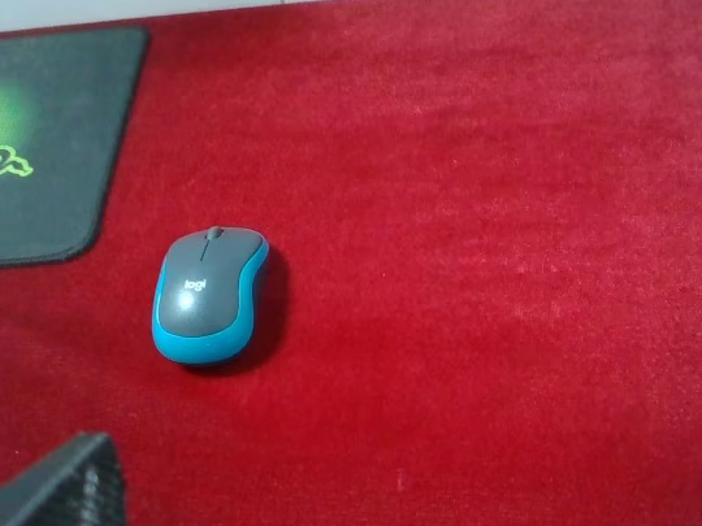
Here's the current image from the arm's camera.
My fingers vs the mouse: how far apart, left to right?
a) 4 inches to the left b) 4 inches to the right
a
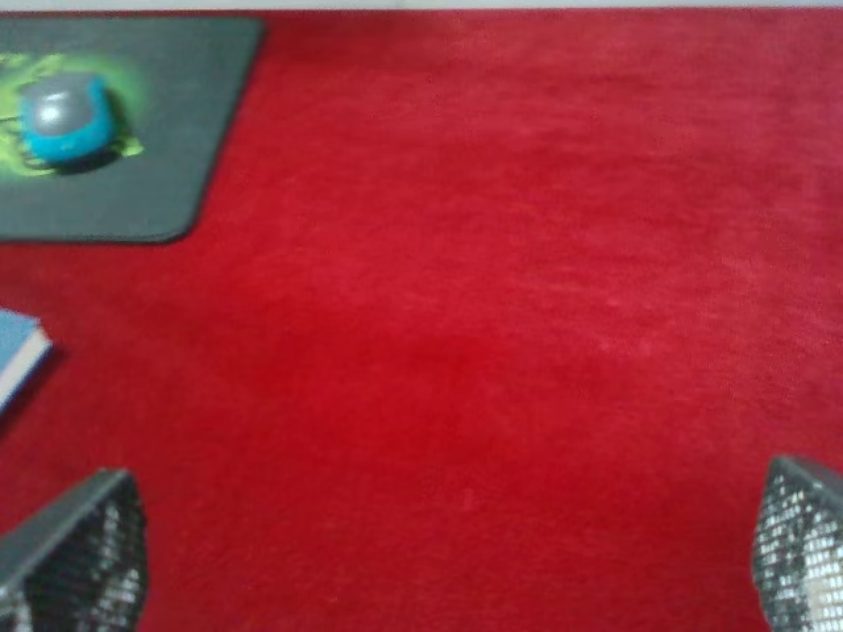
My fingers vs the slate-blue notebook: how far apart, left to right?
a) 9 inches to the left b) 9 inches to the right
a
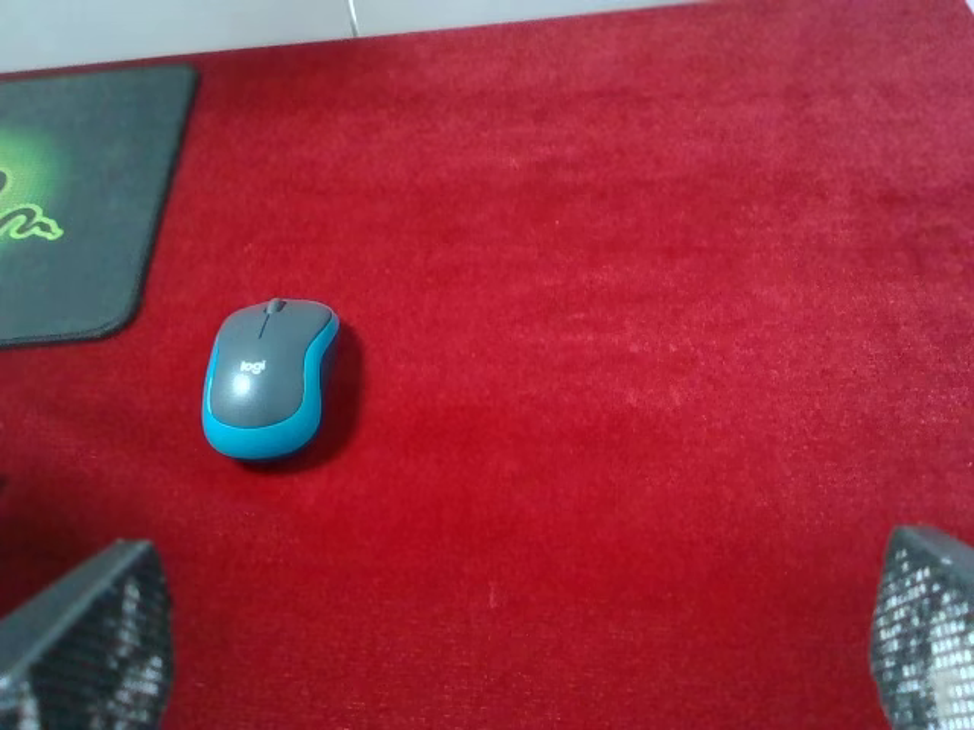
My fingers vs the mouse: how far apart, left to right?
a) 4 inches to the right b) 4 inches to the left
b
